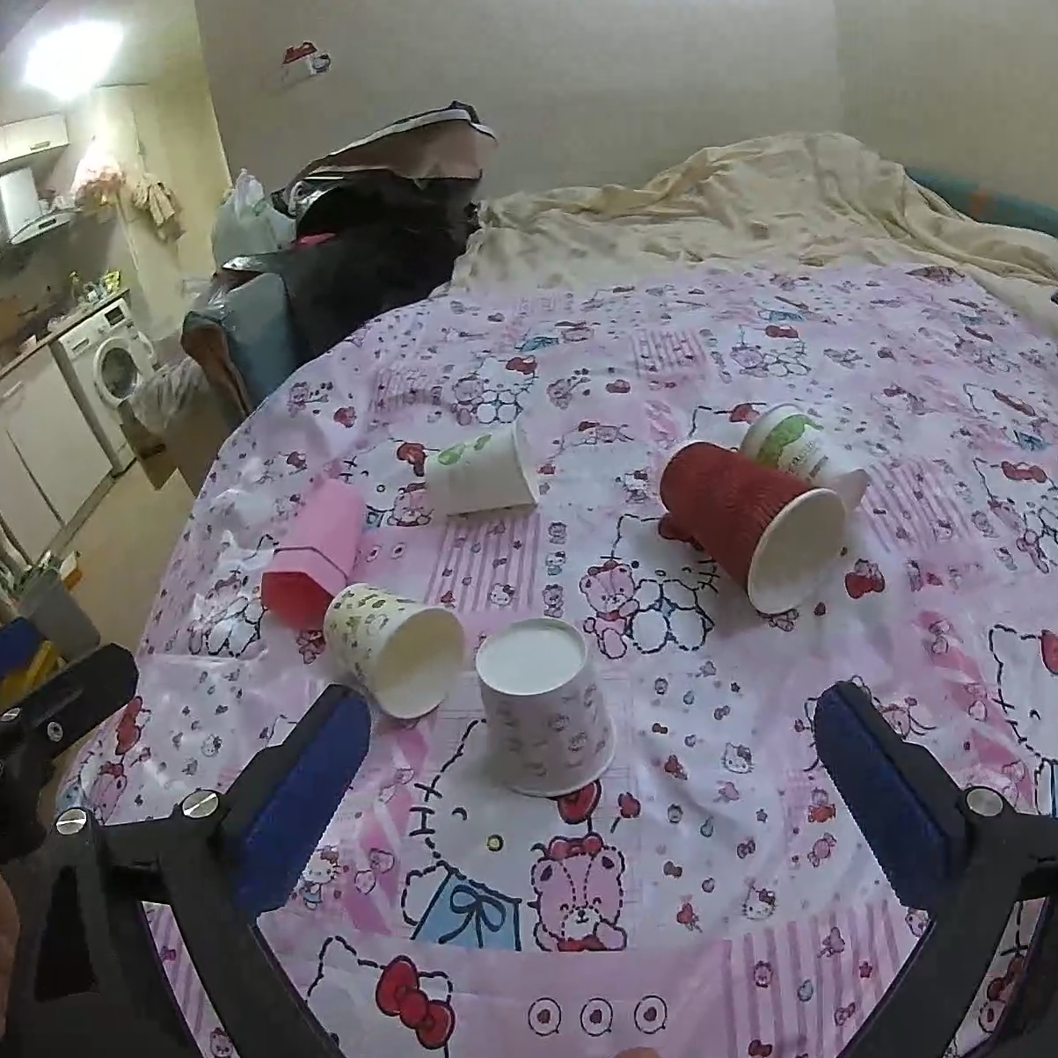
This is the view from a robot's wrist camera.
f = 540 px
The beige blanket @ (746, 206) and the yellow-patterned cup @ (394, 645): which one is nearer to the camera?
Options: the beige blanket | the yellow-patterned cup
the yellow-patterned cup

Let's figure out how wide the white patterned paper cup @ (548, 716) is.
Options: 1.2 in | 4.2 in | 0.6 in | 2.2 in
2.2 in

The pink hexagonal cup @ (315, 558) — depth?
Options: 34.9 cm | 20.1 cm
34.9 cm

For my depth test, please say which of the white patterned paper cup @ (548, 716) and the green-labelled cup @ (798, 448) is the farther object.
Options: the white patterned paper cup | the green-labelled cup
the green-labelled cup

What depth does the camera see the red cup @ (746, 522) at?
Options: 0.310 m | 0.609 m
0.310 m

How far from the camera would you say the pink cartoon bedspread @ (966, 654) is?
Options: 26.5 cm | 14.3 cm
26.5 cm

